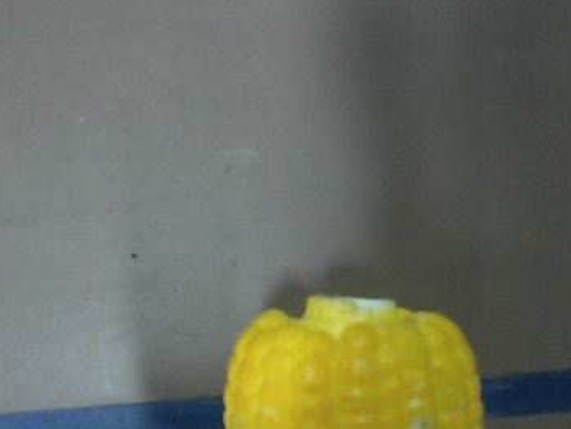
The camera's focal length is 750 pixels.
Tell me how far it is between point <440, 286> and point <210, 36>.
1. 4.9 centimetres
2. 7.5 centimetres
2
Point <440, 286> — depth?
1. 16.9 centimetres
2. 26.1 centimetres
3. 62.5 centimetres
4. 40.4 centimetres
1
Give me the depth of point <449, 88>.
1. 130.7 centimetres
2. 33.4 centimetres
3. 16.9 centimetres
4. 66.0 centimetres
3
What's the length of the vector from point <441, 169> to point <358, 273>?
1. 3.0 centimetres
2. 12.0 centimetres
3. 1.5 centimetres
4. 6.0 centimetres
1
